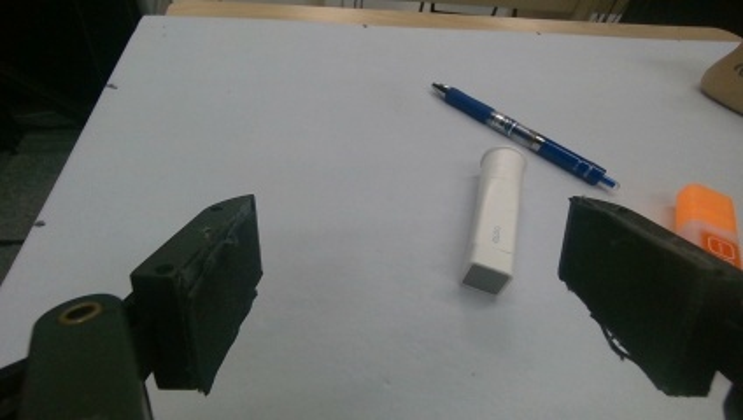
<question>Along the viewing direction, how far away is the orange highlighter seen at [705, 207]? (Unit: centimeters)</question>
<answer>21.8</answer>
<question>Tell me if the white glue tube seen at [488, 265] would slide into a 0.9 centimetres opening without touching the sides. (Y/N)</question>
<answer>N.</answer>
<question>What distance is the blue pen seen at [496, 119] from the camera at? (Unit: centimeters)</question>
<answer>27.3</answer>
